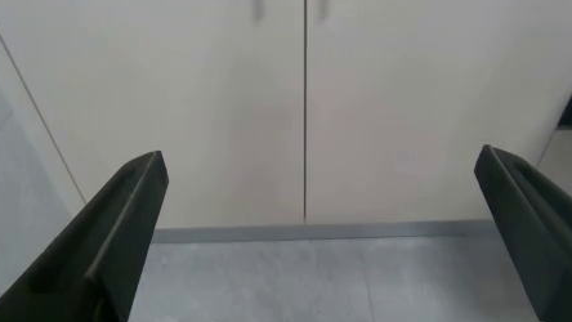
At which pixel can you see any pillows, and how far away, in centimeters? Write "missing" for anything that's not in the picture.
missing
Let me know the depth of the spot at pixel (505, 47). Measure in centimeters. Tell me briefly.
It's about 58.9 cm away.
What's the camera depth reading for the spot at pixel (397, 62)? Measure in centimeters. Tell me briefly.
Maybe 60.3 cm.
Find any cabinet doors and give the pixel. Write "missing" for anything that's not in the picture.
(313, 74)
